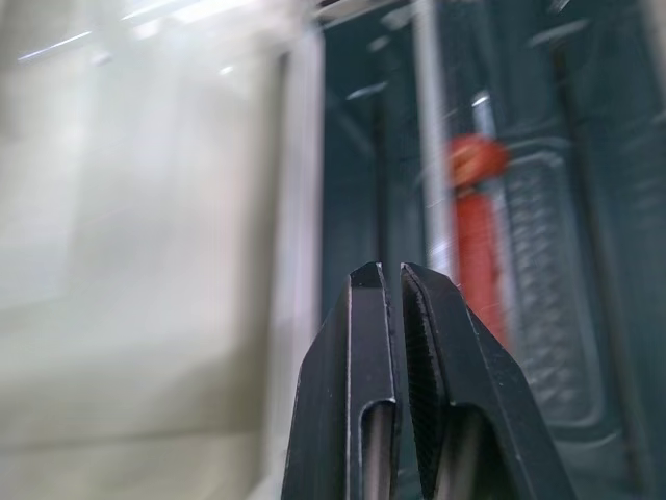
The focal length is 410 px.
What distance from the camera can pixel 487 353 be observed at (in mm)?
66

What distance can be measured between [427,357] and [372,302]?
1.3 cm

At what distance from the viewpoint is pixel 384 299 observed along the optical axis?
0.243 ft

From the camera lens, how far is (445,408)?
2.29 inches

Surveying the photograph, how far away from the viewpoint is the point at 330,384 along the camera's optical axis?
2.50 inches

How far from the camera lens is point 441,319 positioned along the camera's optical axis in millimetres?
70

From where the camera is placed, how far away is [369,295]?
0.245ft

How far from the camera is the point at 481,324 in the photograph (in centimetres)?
7.1

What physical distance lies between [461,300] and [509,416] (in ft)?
0.07

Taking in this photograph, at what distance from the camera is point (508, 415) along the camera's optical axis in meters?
0.06

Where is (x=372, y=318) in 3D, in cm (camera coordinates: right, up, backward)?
(0.7, -1.2, -7.0)

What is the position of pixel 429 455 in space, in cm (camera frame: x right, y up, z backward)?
(1.6, -3.3, -6.5)

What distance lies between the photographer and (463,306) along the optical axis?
0.07m

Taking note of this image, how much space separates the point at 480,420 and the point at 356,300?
0.03 metres

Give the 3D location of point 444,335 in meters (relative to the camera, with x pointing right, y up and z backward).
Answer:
(0.019, -0.014, -0.067)
